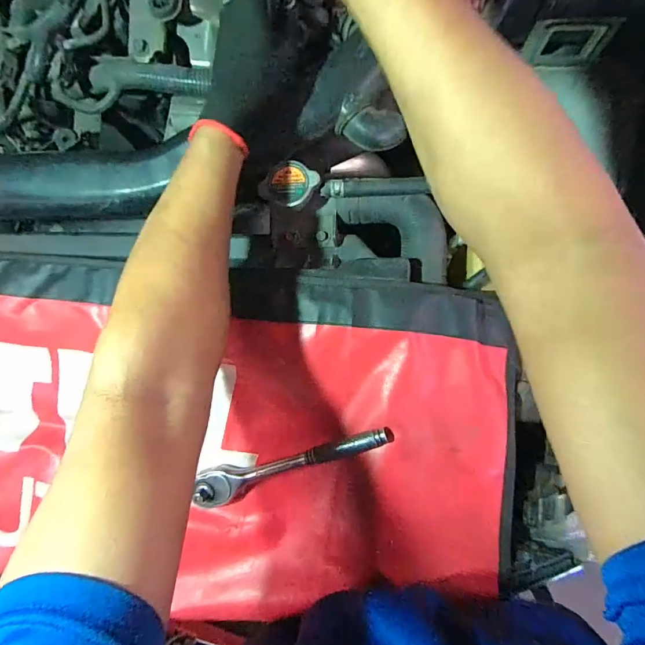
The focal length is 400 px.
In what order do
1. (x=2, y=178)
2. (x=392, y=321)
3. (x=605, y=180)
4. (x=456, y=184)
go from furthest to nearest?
(x=2, y=178) > (x=392, y=321) > (x=456, y=184) > (x=605, y=180)

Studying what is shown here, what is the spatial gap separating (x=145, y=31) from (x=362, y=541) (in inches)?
22.43

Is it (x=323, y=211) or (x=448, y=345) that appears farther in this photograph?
(x=323, y=211)

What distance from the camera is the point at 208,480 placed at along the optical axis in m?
0.384

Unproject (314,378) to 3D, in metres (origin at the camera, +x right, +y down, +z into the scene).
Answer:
(-0.008, 0.053, 0.376)

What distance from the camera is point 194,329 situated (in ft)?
0.893

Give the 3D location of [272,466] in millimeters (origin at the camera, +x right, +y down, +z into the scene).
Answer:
(-47, 136, 380)

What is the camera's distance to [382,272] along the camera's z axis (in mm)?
366

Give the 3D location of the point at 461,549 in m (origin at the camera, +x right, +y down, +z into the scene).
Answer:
(0.122, 0.199, 0.355)

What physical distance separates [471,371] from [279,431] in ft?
0.625

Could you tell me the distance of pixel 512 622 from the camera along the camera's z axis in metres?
0.342

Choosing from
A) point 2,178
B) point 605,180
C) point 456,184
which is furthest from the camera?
point 2,178

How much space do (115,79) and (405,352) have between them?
1.468 ft

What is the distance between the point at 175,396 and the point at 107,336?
2.20 inches

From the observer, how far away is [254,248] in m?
0.419

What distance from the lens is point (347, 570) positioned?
0.369m

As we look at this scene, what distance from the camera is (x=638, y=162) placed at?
57.5cm

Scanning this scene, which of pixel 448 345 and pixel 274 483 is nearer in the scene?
pixel 448 345

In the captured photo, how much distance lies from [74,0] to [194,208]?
0.319 metres

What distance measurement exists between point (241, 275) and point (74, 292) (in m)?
0.167

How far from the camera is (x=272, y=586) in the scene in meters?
0.382

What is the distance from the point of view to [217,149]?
312 millimetres

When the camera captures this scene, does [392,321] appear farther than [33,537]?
Yes
